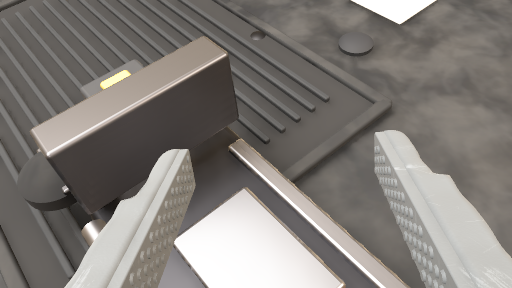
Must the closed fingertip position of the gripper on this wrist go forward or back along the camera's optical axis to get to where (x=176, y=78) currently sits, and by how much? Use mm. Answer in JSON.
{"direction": "forward", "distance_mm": 83}

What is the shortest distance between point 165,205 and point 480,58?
0.372 m

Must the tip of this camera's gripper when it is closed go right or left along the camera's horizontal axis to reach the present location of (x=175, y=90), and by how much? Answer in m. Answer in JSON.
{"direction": "left", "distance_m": 0.057}

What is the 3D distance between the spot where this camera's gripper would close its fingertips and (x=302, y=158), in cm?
16.6

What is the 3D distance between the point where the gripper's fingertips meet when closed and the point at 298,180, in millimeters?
166

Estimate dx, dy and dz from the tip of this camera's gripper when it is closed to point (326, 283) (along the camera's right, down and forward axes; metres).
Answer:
(0.028, 0.070, 0.066)

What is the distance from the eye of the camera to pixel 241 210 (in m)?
0.268

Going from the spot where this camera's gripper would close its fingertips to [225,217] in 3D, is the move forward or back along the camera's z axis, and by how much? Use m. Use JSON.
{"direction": "forward", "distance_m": 0.098}

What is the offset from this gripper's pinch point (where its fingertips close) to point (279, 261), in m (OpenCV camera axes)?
(0.003, 0.061, 0.077)

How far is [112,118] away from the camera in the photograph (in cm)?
23.5

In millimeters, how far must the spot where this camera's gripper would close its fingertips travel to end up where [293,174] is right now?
156

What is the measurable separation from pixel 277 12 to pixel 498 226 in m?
0.310

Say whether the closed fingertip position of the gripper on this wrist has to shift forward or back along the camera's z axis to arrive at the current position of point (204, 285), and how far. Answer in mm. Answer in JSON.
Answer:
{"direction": "forward", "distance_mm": 73}

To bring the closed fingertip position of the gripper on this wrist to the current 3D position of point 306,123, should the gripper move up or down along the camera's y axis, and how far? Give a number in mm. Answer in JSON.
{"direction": "up", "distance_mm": 23}

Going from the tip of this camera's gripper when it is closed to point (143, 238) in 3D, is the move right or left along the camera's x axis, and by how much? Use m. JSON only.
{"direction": "left", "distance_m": 0.040}

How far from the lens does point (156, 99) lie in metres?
0.246

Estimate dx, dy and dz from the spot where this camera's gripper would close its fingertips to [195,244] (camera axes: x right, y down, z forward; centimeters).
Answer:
(-4.6, 5.4, 8.9)

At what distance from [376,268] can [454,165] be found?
12.9cm

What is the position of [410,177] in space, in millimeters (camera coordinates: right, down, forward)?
(45, 10, 126)

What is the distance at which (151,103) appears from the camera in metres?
0.246
